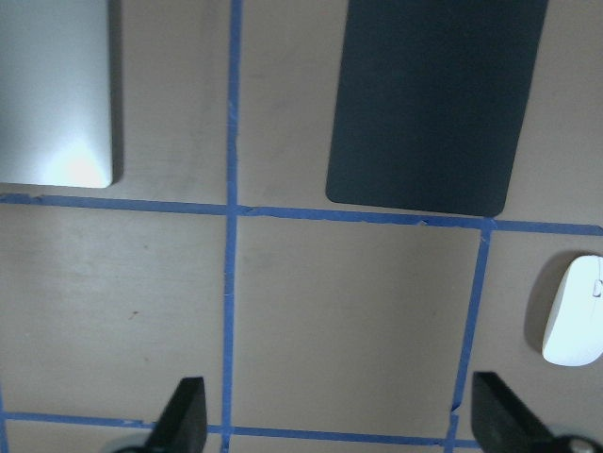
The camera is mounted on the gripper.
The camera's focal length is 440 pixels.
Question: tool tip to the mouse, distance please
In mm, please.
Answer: 362mm

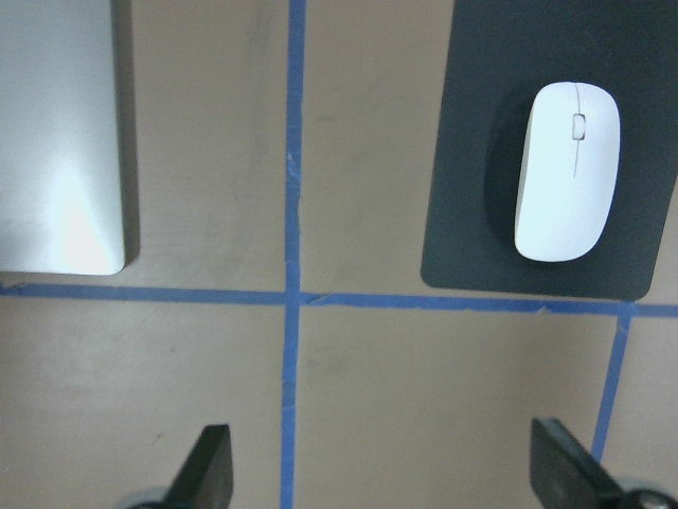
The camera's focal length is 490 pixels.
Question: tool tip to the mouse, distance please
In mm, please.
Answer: 220mm

